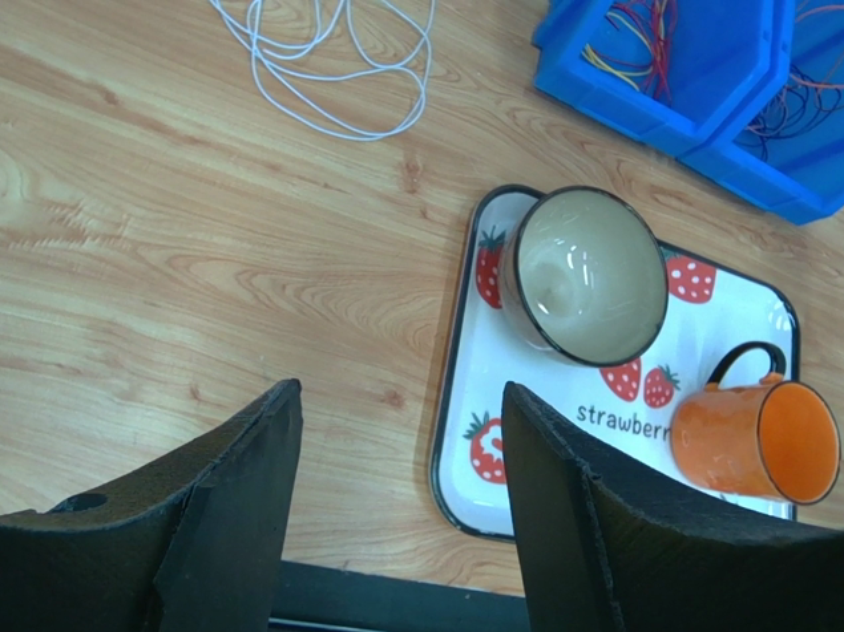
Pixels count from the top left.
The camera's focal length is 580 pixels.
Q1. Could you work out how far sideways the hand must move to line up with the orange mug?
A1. The TCP must translate sideways to align with the orange mug, by 24.7 cm to the right.

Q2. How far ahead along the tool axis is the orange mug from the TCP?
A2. Only counting the approach direction, the orange mug is forward of the fingertip plane by 11.6 cm.

